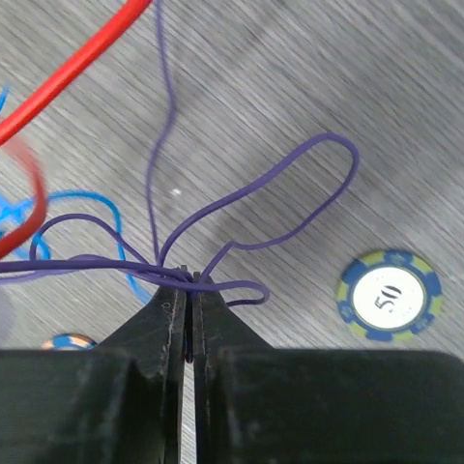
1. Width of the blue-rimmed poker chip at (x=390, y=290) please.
1.6 inches.
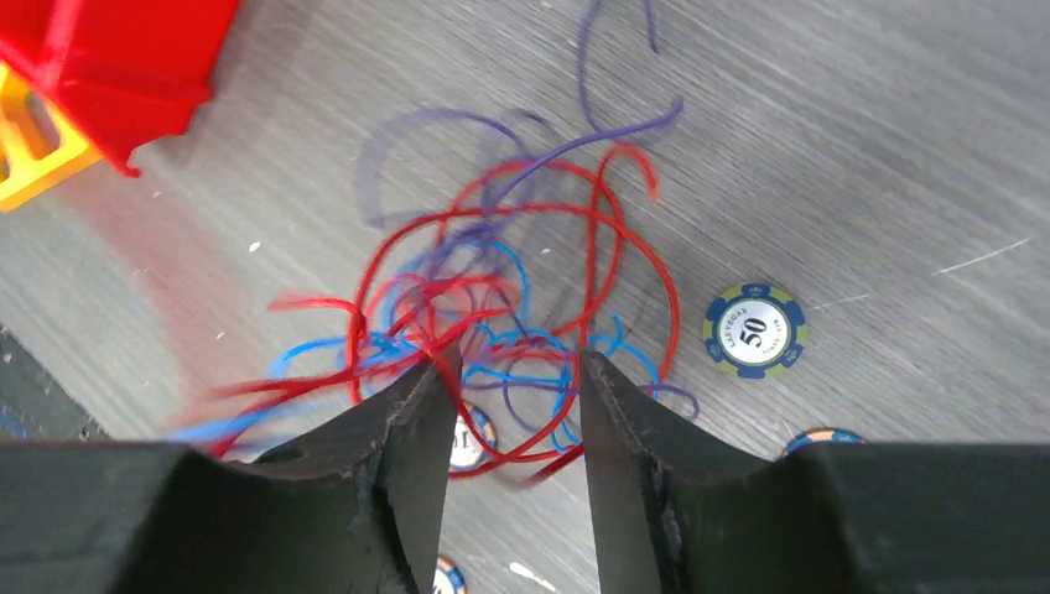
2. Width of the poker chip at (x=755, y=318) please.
1.6 inches.
